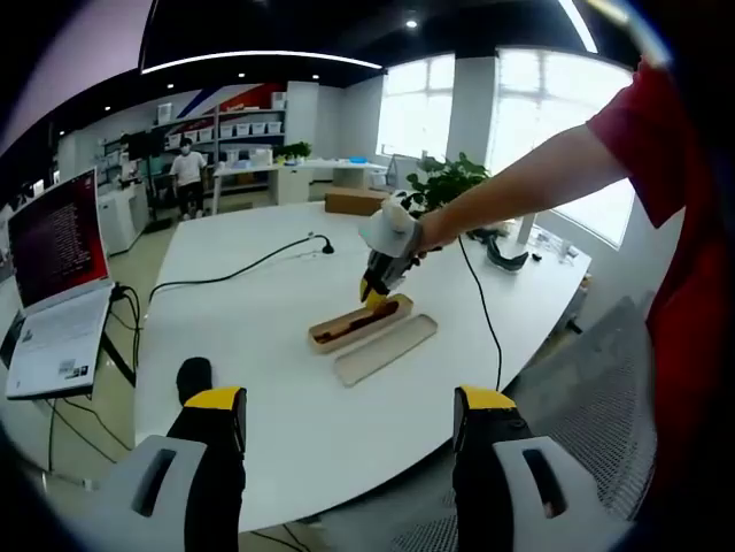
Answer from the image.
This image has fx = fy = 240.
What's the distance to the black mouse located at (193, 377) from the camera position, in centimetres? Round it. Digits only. 29
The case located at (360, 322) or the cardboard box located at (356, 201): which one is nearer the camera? case
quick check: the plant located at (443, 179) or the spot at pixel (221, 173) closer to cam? plant located at (443, 179)
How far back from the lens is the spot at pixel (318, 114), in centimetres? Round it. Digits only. 491
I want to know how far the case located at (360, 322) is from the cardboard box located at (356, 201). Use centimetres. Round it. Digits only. 75
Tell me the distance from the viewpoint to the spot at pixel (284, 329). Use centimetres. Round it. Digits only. 45
